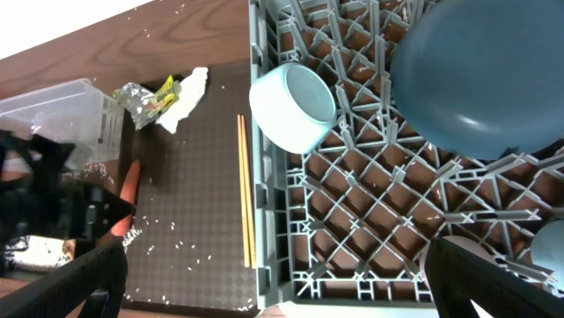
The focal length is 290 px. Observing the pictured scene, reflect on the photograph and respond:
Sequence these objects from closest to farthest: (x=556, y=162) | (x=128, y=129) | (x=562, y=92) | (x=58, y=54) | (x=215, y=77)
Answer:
(x=562, y=92)
(x=556, y=162)
(x=215, y=77)
(x=128, y=129)
(x=58, y=54)

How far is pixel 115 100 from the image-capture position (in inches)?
21.27

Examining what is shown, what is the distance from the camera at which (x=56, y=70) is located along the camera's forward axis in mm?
679

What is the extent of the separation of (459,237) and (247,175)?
0.956 ft

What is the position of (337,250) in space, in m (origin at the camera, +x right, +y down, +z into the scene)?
(0.073, 0.121, 0.381)

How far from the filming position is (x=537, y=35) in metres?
0.279

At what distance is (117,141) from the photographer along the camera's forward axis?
0.537 metres

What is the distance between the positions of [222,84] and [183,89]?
71 mm

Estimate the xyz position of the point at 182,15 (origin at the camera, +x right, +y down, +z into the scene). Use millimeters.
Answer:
(-204, -292, 580)

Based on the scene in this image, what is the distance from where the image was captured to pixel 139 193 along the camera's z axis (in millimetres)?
518

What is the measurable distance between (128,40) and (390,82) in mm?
570

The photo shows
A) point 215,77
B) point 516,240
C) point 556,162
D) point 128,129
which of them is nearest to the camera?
point 556,162

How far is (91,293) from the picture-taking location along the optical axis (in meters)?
0.069

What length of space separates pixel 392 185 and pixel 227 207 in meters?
0.247

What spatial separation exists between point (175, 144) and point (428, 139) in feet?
1.327

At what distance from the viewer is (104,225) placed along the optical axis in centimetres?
38.6

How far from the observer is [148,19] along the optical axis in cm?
61.0

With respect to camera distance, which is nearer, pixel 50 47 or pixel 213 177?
pixel 213 177

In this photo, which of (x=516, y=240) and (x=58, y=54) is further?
(x=58, y=54)

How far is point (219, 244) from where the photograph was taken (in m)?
0.448

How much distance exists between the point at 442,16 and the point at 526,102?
0.122 metres

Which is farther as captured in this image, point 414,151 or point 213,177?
point 213,177

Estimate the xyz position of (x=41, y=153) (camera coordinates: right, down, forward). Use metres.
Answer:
(-0.304, -0.007, 0.357)
